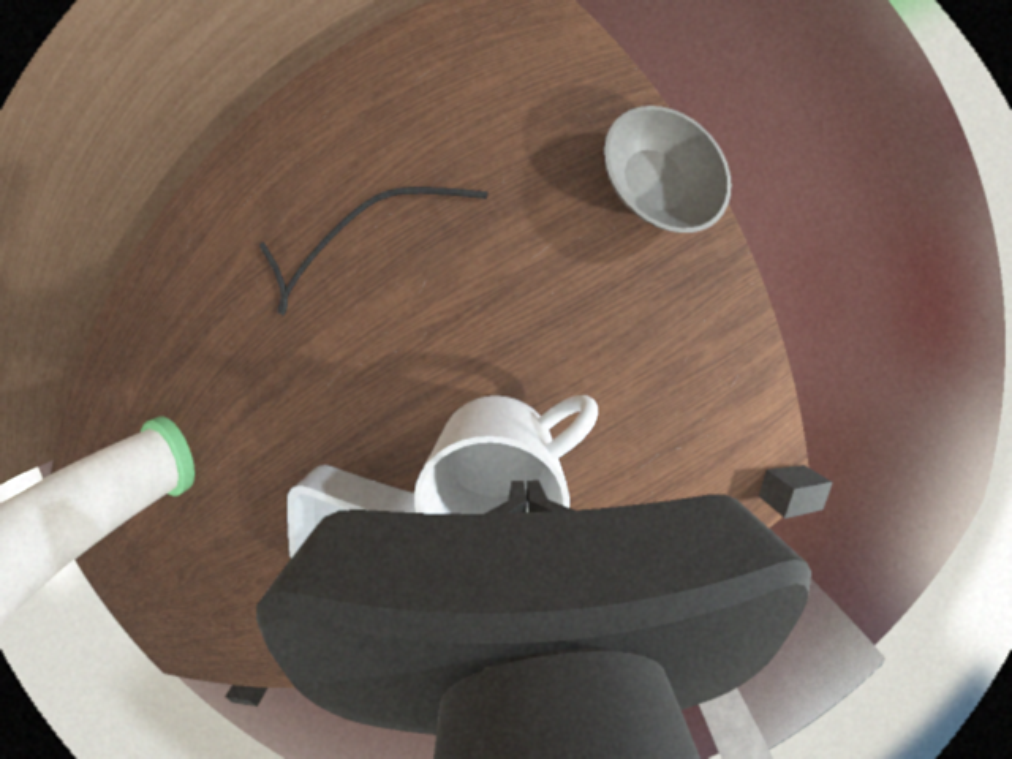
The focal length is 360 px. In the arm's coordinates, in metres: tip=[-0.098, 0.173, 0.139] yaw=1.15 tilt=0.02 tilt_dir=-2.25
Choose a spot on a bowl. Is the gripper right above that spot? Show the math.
Bowl: pixel (668, 169)
Where the gripper would land: (518, 421)
Offset right in the image ≈ 0.117 m
Offset up in the image ≈ 0.191 m
Image right, in the arm's axes = (cos(yaw), sin(yaw)) = (cos(1.15), sin(1.15)) = (0.408, 0.913)
Image up, in the arm's axes = (-sin(yaw), cos(yaw)) = (-0.913, 0.408)
Move = offset right * image right + offset up * image up = 0.117 * (0.408, 0.913) + 0.191 * (-0.913, 0.408) = (-0.127, 0.185) m
Target = tip + move = (-0.098, 0.173) + (-0.127, 0.185) = (-0.225, 0.358) m
Distance to move = sqrt((-0.127)^2 + 0.185^2) = 0.224 m
Lined up (within 0.02 m)? 0.224 >= 0.02, so no
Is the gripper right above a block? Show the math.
Block: pixel (794, 490)
Where the gripper would land: (518, 421)
Offset right in the image ≈ 0.239 m
Offset up in the image ≈ -0.063 m
Image right, in the arm's axes = (cos(yaw), sin(yaw)) = (cos(1.15), sin(1.15)) = (0.408, 0.913)
Image up, in the arm's axes = (-sin(yaw), cos(yaw)) = (-0.913, 0.408)
Move = offset right * image right + offset up * image up = 0.239 * (0.408, 0.913) + (-0.063) * (-0.913, 0.408) = (0.155, 0.193) m
Target = tip + move = (-0.098, 0.173) + (0.155, 0.193) = (0.057, 0.366) m
Distance to move = sqrt(0.155^2 + 0.193^2) = 0.248 m
Lined up (within 0.02 m)? 0.248 >= 0.02, so no
